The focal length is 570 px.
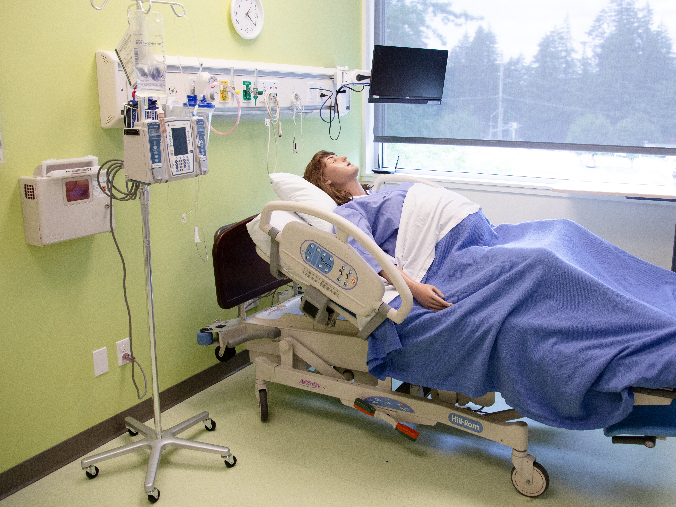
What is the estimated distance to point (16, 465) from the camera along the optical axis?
2081 millimetres

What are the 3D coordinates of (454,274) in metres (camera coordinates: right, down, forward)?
(0.44, 0.08, 2.13)

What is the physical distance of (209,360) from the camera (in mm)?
2865

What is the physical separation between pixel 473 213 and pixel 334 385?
2.96 ft

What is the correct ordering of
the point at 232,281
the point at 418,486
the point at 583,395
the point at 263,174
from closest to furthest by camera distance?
the point at 583,395 < the point at 418,486 < the point at 232,281 < the point at 263,174

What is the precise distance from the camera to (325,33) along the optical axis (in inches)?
134

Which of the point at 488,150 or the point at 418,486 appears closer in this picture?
the point at 418,486

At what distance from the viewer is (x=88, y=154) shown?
2179 millimetres

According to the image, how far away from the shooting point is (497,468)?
2128 mm

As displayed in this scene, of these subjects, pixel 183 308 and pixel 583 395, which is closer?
pixel 583 395

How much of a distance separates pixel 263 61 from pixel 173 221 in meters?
0.98

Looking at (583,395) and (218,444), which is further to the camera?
(218,444)

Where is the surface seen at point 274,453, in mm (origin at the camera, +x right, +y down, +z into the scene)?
(-248, 787, 2277)

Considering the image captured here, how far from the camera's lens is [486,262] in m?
2.04

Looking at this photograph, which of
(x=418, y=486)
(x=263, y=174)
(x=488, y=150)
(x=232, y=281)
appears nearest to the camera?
(x=418, y=486)

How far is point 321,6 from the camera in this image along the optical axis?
11.0ft

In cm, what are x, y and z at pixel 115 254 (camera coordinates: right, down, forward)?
(-89, 1, 234)

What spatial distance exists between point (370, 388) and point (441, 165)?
2.02 m

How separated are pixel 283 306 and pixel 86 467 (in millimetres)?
994

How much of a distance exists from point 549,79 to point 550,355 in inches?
84.6

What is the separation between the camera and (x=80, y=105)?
6.97 ft

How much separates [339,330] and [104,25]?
4.80 ft

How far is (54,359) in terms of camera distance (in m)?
2.16
